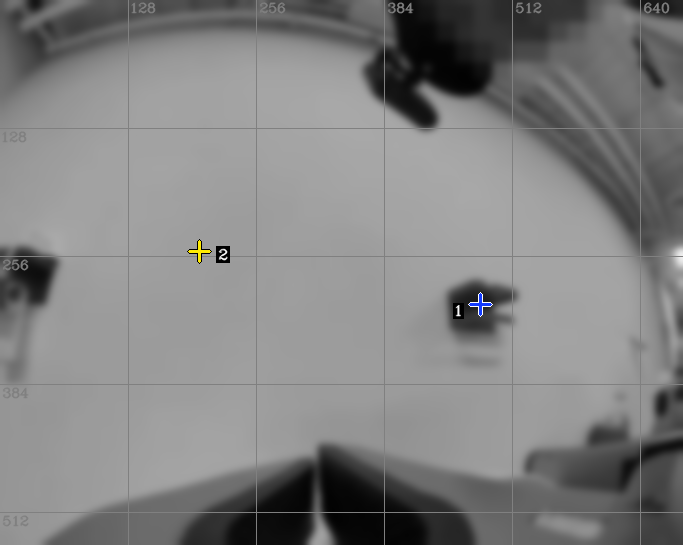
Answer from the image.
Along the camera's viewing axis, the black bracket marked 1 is 59 centimeters out.
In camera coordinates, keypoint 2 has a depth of 44 centimeters.
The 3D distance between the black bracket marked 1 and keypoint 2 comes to 68 centimeters.
